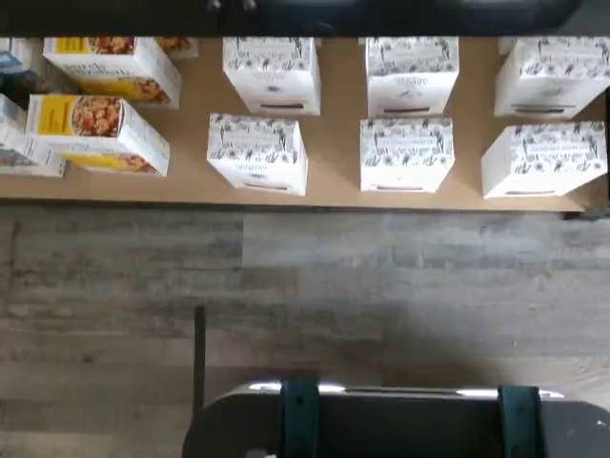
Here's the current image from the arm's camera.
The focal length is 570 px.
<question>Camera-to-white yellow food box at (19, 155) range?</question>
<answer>About 86.6 cm</answer>
